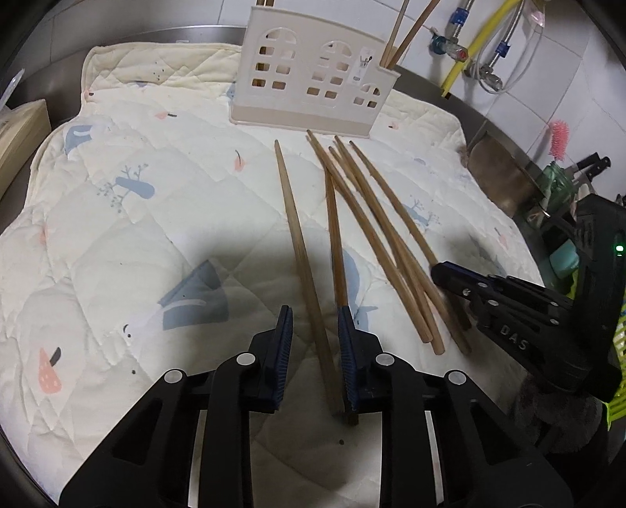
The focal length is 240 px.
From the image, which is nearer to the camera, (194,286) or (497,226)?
(194,286)

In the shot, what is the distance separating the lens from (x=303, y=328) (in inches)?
5.07

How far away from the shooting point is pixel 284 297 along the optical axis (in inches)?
5.39

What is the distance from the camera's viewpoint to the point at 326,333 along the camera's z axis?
0.428 ft

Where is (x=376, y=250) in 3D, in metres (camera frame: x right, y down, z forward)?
(0.046, -0.002, 0.177)

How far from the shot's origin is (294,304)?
0.136m

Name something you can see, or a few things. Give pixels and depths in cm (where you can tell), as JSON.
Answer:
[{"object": "beige house-shaped utensil holder", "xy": [309, 86], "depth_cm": 21.8}, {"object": "yellow hose", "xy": [481, 43]}, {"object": "wooden box", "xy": [20, 133]}]

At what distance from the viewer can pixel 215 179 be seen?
0.577 ft

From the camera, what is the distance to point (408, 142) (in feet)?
1.170

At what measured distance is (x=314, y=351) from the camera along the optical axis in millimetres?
122

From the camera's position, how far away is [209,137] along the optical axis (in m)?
0.208

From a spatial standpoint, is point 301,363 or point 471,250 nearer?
point 301,363

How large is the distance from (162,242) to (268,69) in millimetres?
198

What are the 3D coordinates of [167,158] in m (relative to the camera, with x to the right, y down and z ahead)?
(-0.132, -0.084, 0.174)

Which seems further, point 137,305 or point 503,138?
point 503,138

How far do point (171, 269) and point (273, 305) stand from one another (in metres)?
0.065

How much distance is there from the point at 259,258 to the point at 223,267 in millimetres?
23

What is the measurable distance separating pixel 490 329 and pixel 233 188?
0.202 metres
